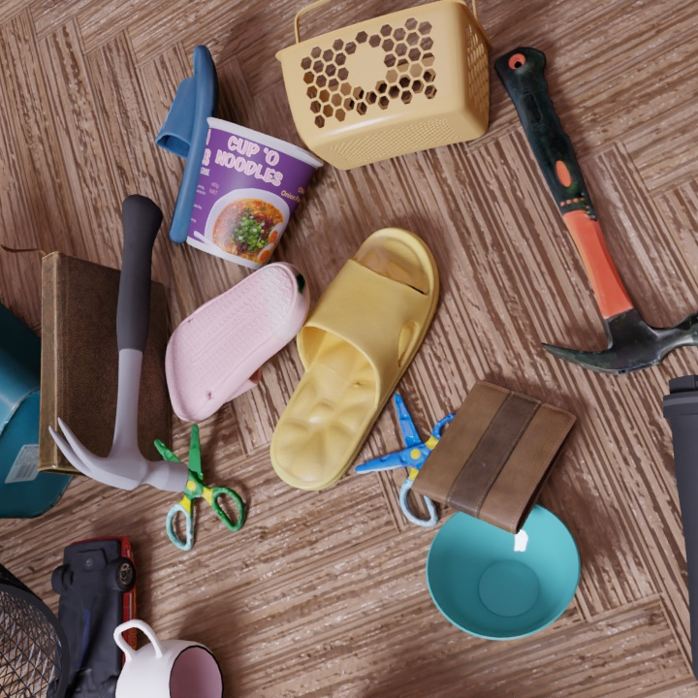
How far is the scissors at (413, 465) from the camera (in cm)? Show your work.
Edges: (452, 413), (411, 522)
Physical size parallel to the image plane ~ 10.5 cm
Apparent size = sqrt((452 - 411)**2 + (522 - 413)**2) = 116 px
Focal length ~ 890 px
Depth = focal length * physical size / apparent size = 890 * 10.5 / 116 = 80.6 cm
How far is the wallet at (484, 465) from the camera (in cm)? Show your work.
Edges: (521, 393), (460, 512)
Physical size parallel to the image plane ~ 11.2 cm
Apparent size = sqrt((521 - 460)**2 + (512 - 393)**2) = 134 px
Depth = focal length * physical size / apparent size = 890 * 11.2 / 134 = 74.4 cm
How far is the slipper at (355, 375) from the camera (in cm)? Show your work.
Edges: (419, 238), (281, 479)
Physical size parallel to the image plane ~ 25.6 cm
Apparent size = sqrt((419 - 281)**2 + (479 - 238)**2) = 278 px
Depth = focal length * physical size / apparent size = 890 * 25.6 / 278 = 82.0 cm
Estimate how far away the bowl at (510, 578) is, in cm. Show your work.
Edges: (425, 572), (580, 572)
Physical size parallel to the image plane ~ 12.6 cm
Apparent size = 580 - 425 = 155 px
Depth = focal length * physical size / apparent size = 890 * 12.6 / 155 = 72.3 cm
